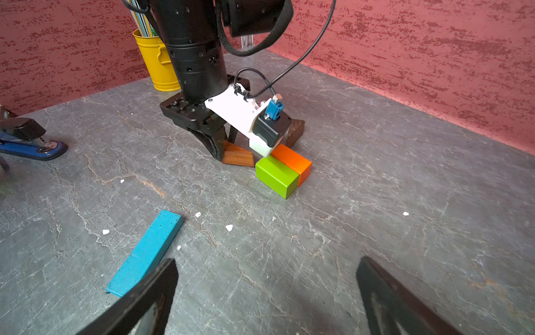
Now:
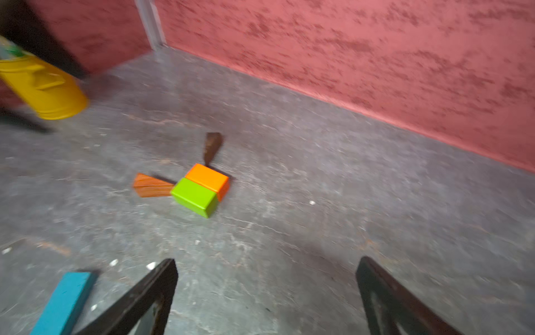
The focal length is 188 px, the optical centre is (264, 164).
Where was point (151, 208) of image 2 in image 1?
[233, 177]
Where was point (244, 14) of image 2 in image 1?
[342, 13]
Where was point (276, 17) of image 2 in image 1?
[379, 15]
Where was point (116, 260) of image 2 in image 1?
[200, 213]
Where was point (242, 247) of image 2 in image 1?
[320, 237]
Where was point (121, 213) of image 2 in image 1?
[207, 174]
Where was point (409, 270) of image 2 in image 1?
out of view
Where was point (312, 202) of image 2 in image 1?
[405, 213]
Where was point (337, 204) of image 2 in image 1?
[440, 224]
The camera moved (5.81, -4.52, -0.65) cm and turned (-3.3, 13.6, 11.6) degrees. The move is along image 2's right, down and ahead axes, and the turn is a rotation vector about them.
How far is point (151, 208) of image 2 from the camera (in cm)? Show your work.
Same point in image 1: (233, 177)
Lens distortion: small
Without the rotation = (233, 177) rotated by (3.3, -13.6, -11.6) degrees = (187, 178)
Disparity in x = 187 - 151 = 36 px
Pixels from centre = 187 - 264 = -77 px
Depth = (focal length * move right - pixels from centre * move ahead) / disparity = (188 * 5.81 - (-77) * (-0.65)) / 36 = (1092.28 - 50.05) / 36 = 1042.23 / 36 = 29.0 cm
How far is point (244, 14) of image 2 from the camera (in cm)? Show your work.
Same point in image 1: (342, 13)
Lens distortion: small, but non-square pixels can throw off triangulation
Estimated depth: about 48.5 cm
